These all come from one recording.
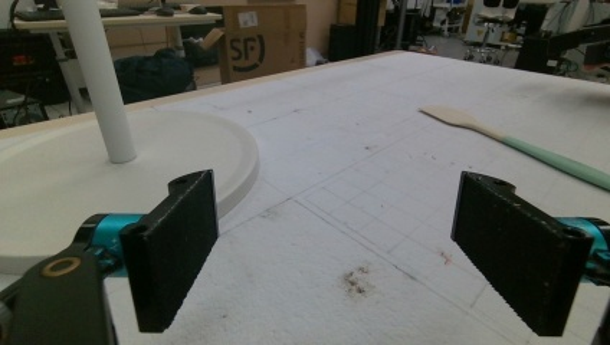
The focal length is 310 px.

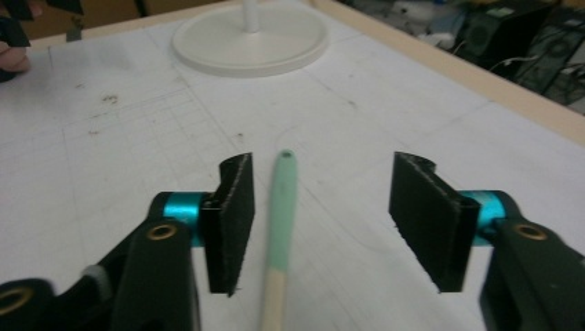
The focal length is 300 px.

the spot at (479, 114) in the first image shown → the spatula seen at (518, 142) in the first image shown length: 11 cm
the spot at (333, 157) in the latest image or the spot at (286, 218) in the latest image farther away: the spot at (333, 157) in the latest image
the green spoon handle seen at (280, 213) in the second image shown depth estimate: 21 cm
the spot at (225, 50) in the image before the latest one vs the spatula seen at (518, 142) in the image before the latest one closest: the spatula seen at (518, 142) in the image before the latest one
